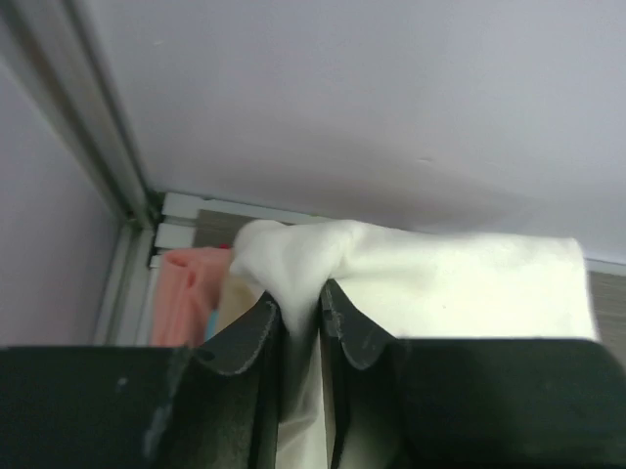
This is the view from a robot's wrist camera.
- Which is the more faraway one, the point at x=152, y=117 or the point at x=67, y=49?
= point at x=152, y=117
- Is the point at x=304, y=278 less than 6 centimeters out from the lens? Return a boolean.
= false
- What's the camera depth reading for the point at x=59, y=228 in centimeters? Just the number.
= 22.0
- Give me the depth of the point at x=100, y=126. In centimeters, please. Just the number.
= 21.3
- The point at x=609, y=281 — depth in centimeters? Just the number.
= 40.6
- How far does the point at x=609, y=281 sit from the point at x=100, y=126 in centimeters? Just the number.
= 48.9
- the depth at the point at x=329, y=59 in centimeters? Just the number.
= 18.5
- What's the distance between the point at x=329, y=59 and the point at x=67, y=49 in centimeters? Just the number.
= 11.5
